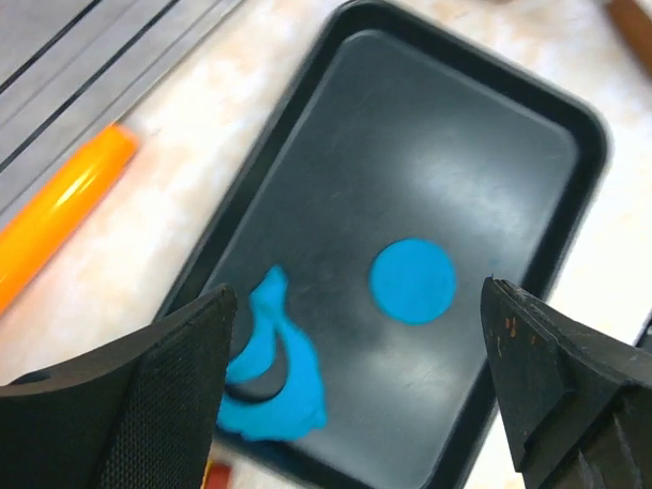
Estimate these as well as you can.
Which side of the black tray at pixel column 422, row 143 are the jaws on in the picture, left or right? left
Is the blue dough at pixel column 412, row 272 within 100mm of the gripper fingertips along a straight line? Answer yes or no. no
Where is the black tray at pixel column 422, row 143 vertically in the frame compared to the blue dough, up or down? up
